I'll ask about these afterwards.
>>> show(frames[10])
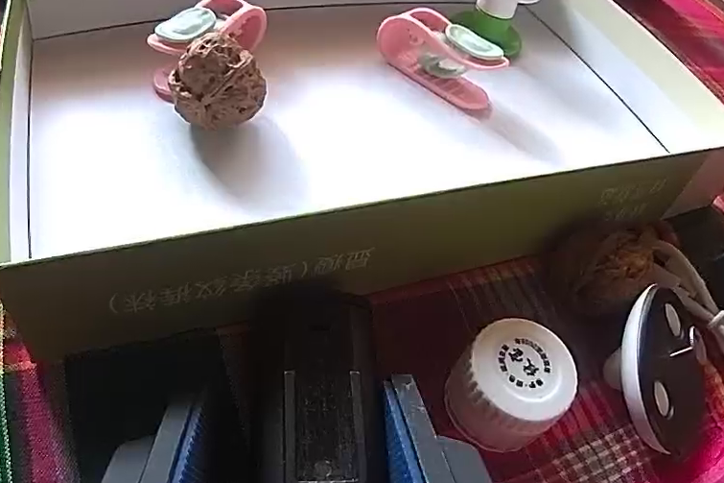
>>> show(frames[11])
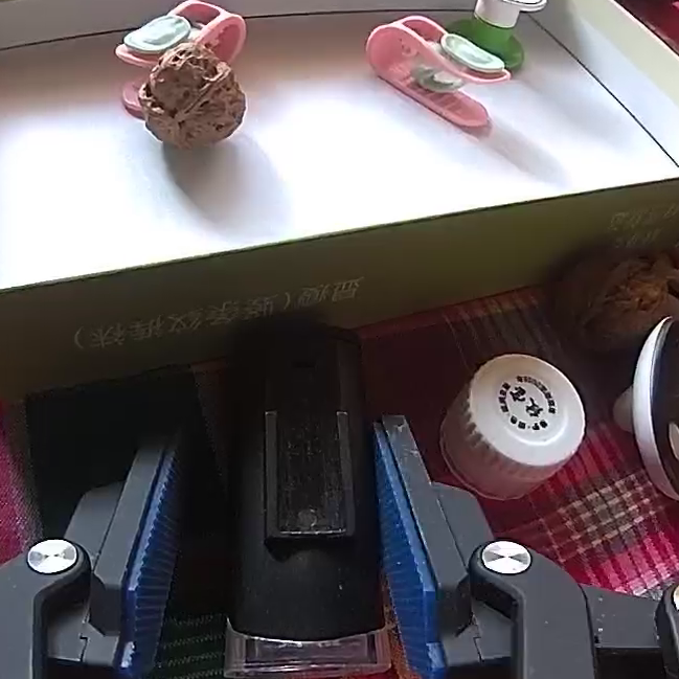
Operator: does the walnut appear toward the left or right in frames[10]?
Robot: Left.
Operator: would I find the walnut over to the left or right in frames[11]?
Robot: Left.
